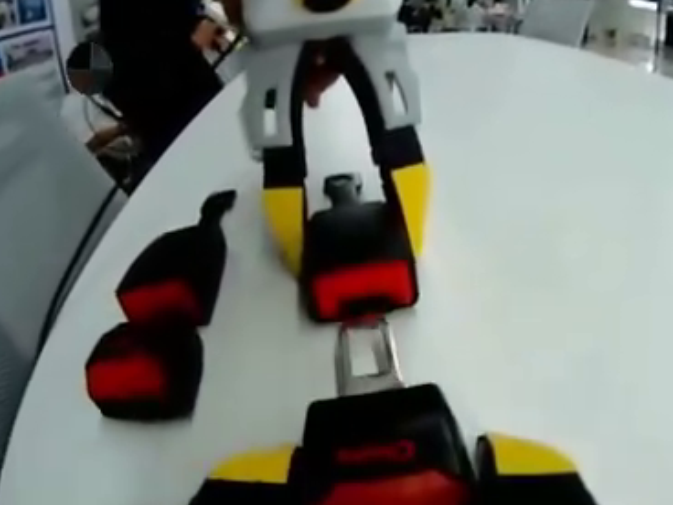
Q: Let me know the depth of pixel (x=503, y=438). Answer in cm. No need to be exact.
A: About 9 centimeters.
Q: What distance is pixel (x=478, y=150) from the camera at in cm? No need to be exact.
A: About 32 centimeters.
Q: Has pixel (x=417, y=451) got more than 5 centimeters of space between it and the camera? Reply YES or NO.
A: YES.
